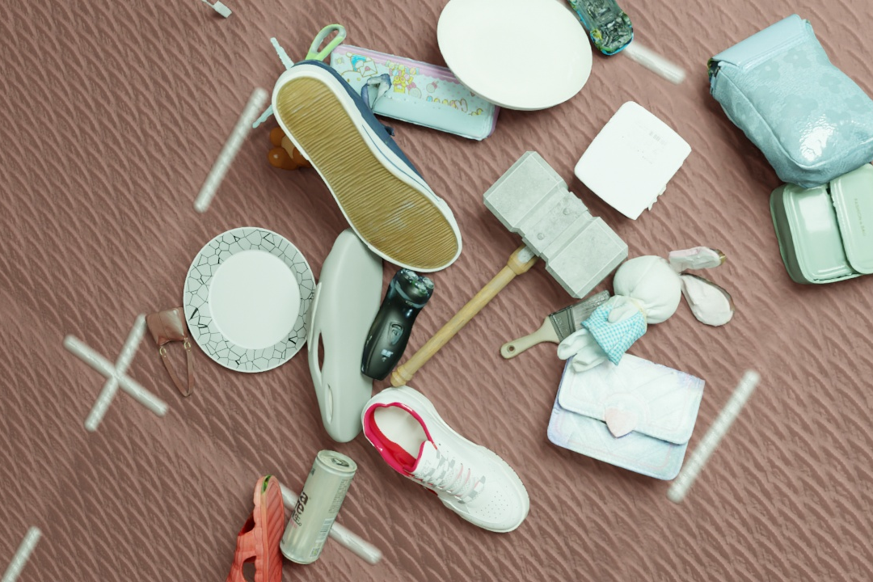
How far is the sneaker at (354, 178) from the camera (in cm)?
87.6
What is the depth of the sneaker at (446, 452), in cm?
88.6
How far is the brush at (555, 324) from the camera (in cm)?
90.1
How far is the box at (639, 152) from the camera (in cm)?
87.0
